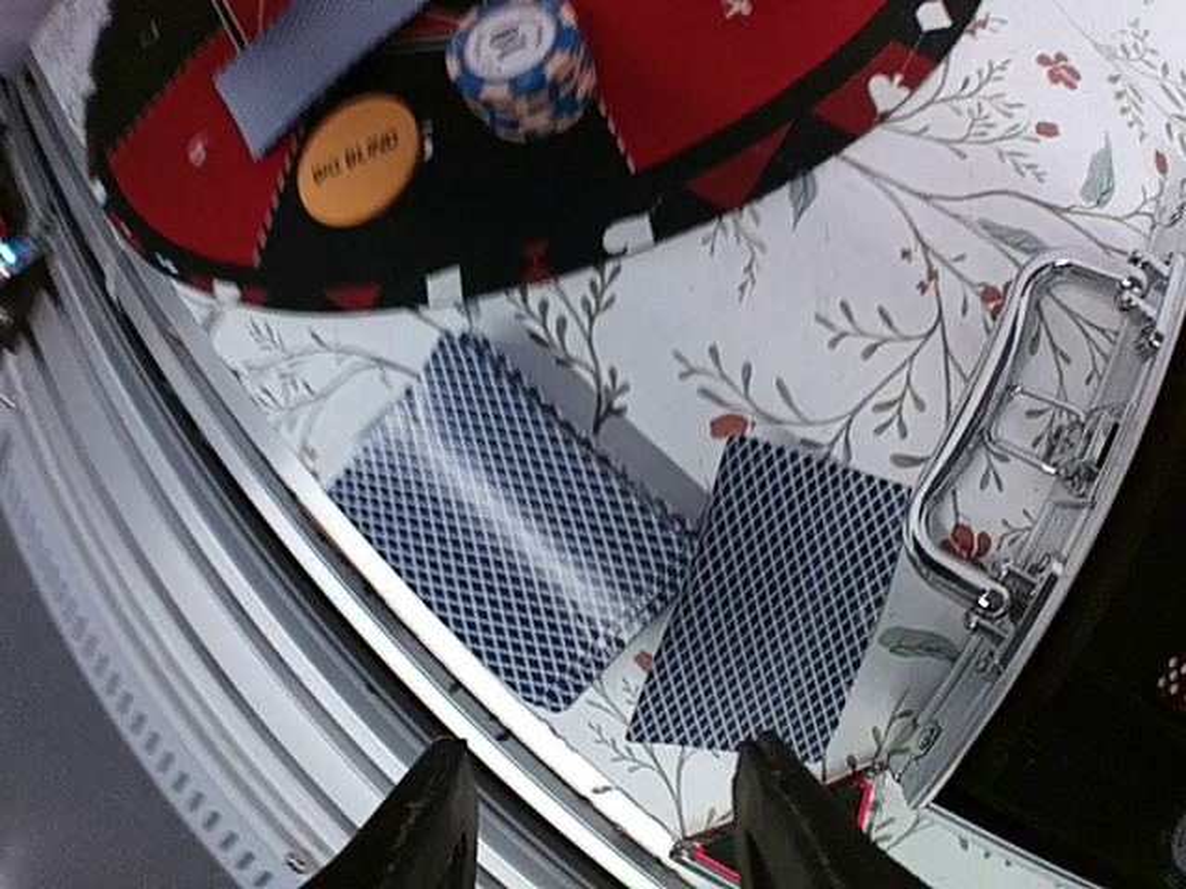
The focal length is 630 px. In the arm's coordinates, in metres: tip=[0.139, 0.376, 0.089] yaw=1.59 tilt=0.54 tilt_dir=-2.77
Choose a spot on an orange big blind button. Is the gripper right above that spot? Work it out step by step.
Orange big blind button: at (360, 158)
Where the gripper would land: (652, 663)
Offset right in the image ≈ -0.095 m
Offset up in the image ≈ 0.156 m
Image right, in the arm's axes = (cos(yaw), sin(yaw)) = (cos(1.59), sin(1.59)) = (-0.019, 1.000)
Image up, in the arm's axes = (-sin(yaw), cos(yaw)) = (-1.000, -0.019)
Move = offset right × image right + offset up × image up = -0.095 × (-0.019, 1.000) + 0.156 × (-1.000, -0.019) = (-0.154, -0.098) m
Target = tip + move = (0.139, 0.376) + (-0.154, -0.098) = (-0.015, 0.278) m
Length of the move = √((-0.154)² + (-0.098)²) = 0.183 m
Lined up (within 0.02 m)? 0.183 ≥ 0.02, so no
